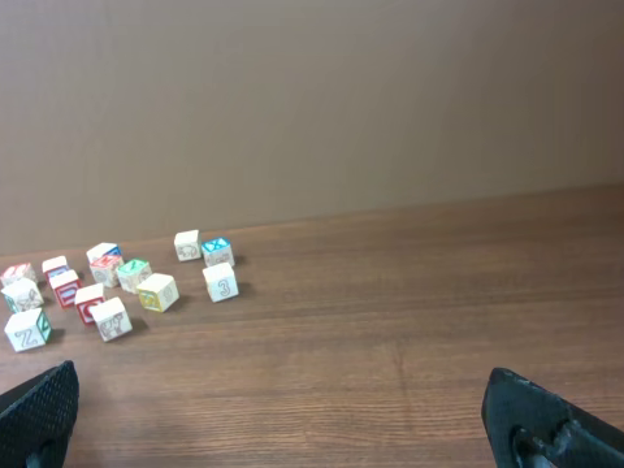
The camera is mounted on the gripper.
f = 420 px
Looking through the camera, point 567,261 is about 18.5 inches away.
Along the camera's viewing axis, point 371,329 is 15.7 inches out.
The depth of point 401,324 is 15.8 inches.
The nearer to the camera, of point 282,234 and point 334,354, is point 334,354.
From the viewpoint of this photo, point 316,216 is 25.4 inches away.
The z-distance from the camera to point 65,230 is 25.1 inches.
